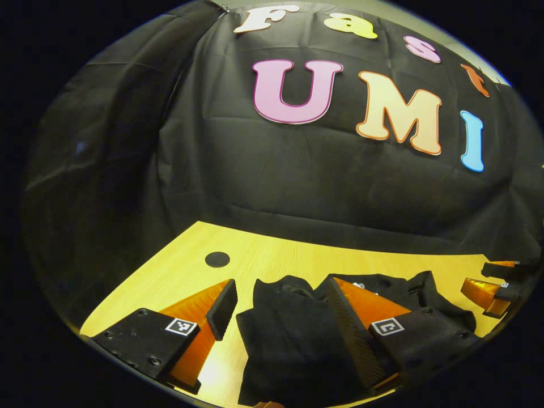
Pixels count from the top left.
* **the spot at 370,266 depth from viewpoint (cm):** 35.4
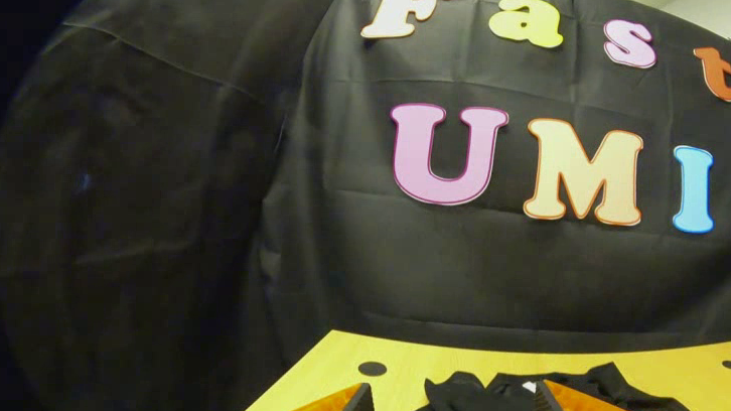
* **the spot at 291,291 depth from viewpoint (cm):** 90.8
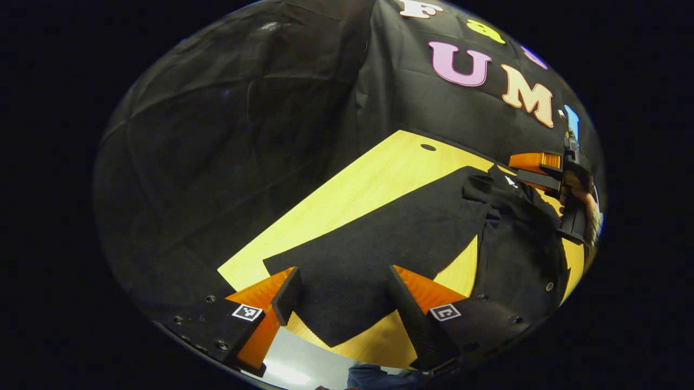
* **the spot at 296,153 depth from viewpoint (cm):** 55.9
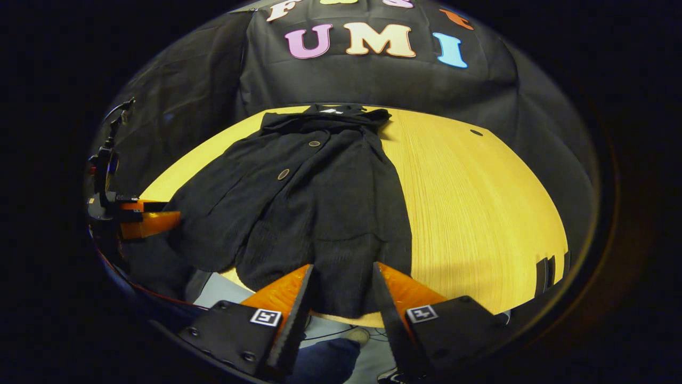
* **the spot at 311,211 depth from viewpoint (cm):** 19.8
